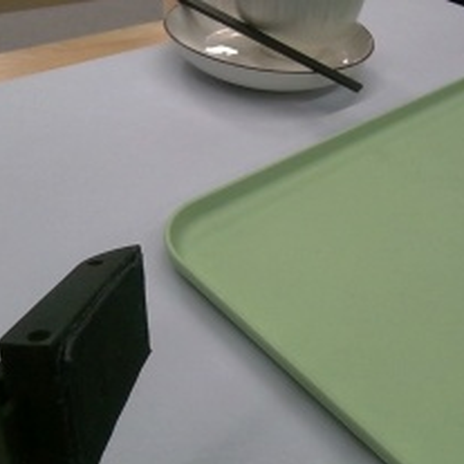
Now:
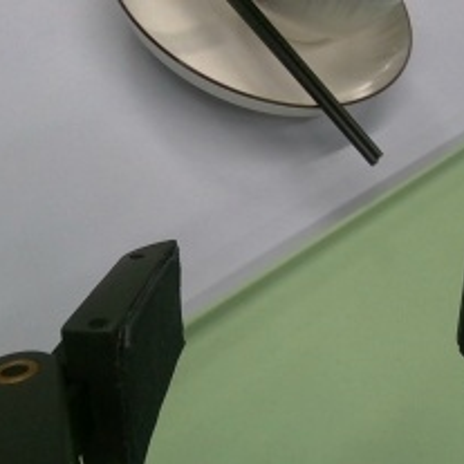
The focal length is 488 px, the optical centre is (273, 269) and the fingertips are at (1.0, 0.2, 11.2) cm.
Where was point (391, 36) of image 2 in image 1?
[358, 41]
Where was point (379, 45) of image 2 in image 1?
[352, 47]
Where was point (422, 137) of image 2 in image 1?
[397, 100]
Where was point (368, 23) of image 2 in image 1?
[340, 34]
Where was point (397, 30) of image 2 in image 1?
[361, 36]
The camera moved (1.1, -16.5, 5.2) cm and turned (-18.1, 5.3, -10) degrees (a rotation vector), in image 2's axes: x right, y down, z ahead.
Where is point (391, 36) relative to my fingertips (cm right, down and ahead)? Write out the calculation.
Same point in image 1: (358, 41)
Lens distortion: small
Without the rotation = (358, 41) rotated by (18.1, -5.3, 10) degrees = (388, -160)
Parallax in y = -160 − 36 = -196 px
Pixels from centre = -160 − 269 = -429 px
Depth = (focal length × move down − pixels from centre × move ahead) / parallax = (488 × (-16.5) − (-429) × 5.2) / (-196) = (-8052 − (-2230.8)) / (-196) = -5821.2 / (-196) = 29.7 cm
Right of the camera = (x − centre x) × depth / focal length = (391 − 273) × 29.7 / 488 = 7.2 cm
Down from the camera = (y − centre y) × depth / focal length = (36 − 269) × 29.7 / 488 = -14.2 cm
Offset = (right, down, depth) − fingertips = (7.2, -14.2, 29.7) − (1.0, 0.2, 11.2) = (6.2, -14.4, 18.5) cm
Would the fingertips close on that exact spot? no
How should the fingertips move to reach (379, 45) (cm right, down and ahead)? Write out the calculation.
Same point in image 1: (352, 47)
Lens distortion: small
Without the rotation = (352, 47) rotated by (18.1, -5.3, 10) degrees = (379, -153)
Parallax in y = -153 − 45 = -198 px
Pixels from centre = -153 − 269 = -422 px
Depth = (focal length × move down − pixels from centre × move ahead) / parallax = (488 × (-16.5) − (-422) × 5.2) / (-198) = (-8052 − (-2194.4)) / (-198) = -5857.6 / (-198) = 29.6 cm
Right of the camera = (x − centre x) × depth / focal length = (379 − 273) × 29.6 / 488 = 6.4 cm
Down from the camera = (y − centre y) × depth / focal length = (45 − 269) × 29.6 / 488 = -13.6 cm
Offset = (right, down, depth) − fingertips = (6.4, -13.6, 29.6) − (1.0, 0.2, 11.2) = (5.4, -13.8, 18.4) cm
Would the fingertips close on that exact spot? no
